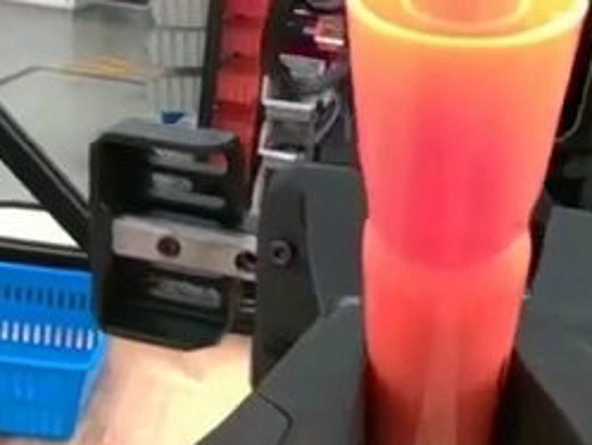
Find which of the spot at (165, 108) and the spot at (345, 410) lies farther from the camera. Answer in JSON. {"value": "spot at (165, 108)"}
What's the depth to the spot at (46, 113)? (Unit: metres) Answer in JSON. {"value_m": 3.66}
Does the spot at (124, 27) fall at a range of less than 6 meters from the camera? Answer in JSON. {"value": true}
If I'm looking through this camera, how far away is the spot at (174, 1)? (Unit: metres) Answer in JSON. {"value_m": 2.56}
